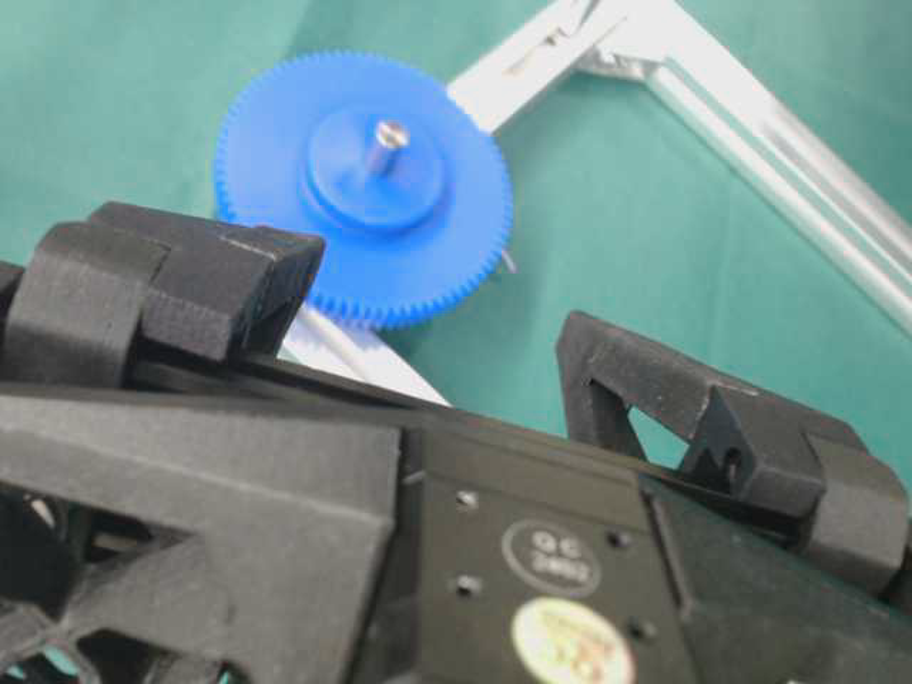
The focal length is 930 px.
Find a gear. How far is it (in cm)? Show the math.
Position in the image: (346, 148)
Opposite edges: (255, 80), (475, 287)
Size in the image = sqrt((475 - 255)^2 + (287 - 80)^2) = 302 px
Actual size ≈ 11.5 cm
Depth = focal length * actual size / size in the image = 930 * 11.5 / 302 = 35.4 cm
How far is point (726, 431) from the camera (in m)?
0.140
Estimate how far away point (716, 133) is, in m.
0.455
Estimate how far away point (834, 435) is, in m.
0.142
